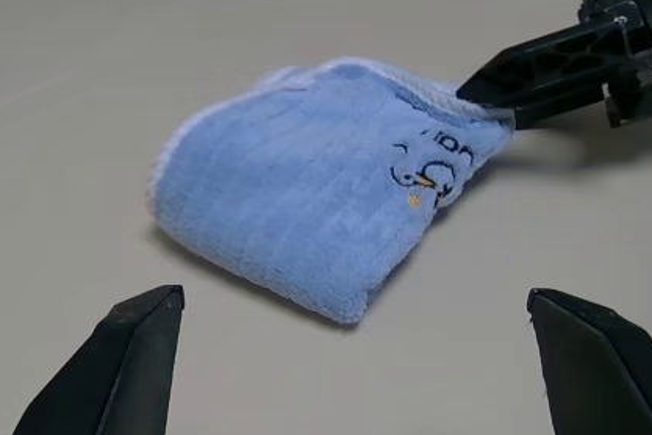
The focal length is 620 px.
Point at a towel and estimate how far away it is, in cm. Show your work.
Position in the image: (305, 185)
Edges: (205, 109), (430, 222)
Size in the image = sqrt((430 - 205)^2 + (222 - 109)^2) = 252 px
Actual size: about 11.6 cm
Distance from the camera = focal length * actual size / size in the image = 620 * 11.6 / 252 = 28.5 cm
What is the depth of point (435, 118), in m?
0.311
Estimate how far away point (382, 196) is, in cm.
27.0
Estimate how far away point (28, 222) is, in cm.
31.5
